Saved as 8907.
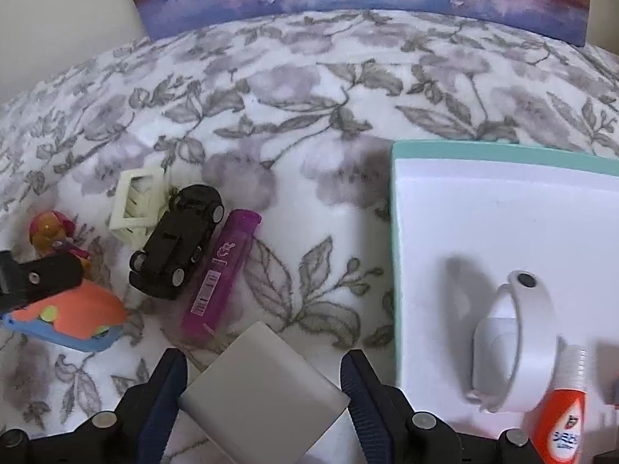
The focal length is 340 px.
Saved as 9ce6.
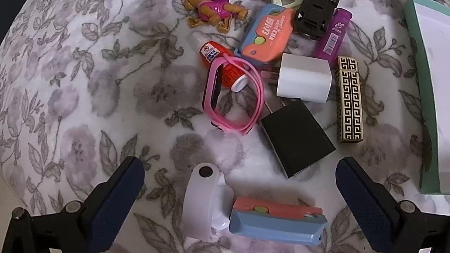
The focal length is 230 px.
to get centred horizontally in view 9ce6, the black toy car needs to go left.
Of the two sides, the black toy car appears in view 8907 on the left.
